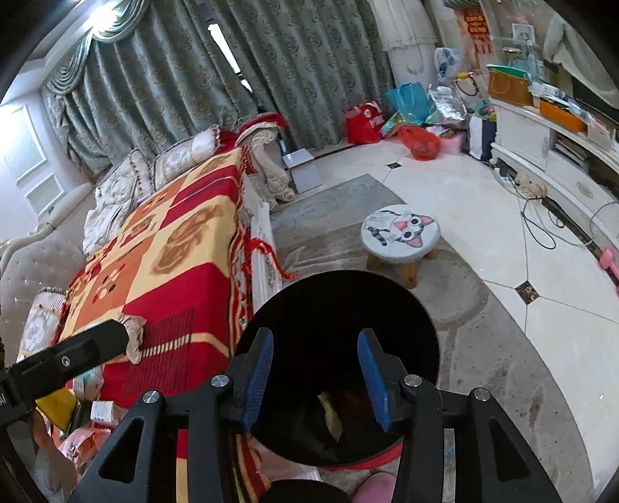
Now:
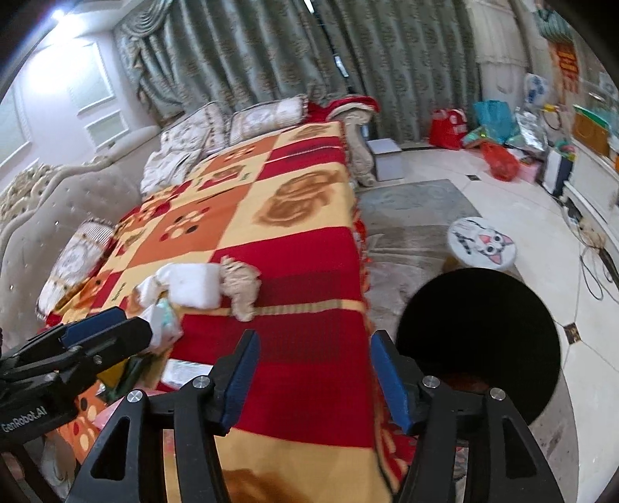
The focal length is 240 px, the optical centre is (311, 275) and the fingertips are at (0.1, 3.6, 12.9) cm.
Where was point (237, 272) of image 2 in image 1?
[125, 324]
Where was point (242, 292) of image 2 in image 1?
[129, 340]
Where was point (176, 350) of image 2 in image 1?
[102, 394]
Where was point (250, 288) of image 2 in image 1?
[134, 335]
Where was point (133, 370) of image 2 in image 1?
[77, 412]
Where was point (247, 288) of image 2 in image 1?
[132, 336]
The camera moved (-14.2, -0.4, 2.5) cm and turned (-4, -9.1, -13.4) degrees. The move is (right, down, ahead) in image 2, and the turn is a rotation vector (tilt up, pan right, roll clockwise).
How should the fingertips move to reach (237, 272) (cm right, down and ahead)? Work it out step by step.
In image 1: (125, 324)
Lens distortion: too large to triangulate
Depth ≈ 28.1 cm
Right of the camera ≈ -9.0 cm
Down from the camera ≈ -0.3 cm
From the fingertips = (right, down, depth) - fingertips = (-9.0, -0.3, 28.1) - (0.1, 3.6, 12.9) = (-9.1, -3.9, 15.2) cm
If I closed now, would that point be between the fingertips? no
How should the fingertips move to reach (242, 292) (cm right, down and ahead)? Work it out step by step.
In image 1: (129, 340)
Lens distortion: too large to triangulate
Depth ≈ 26.6 cm
Right of the camera ≈ -7.9 cm
Down from the camera ≈ 1.9 cm
From the fingertips = (right, down, depth) - fingertips = (-7.9, 1.9, 26.6) - (0.1, 3.6, 12.9) = (-8.0, -1.7, 13.7) cm
If I closed now, would that point be between the fingertips? no
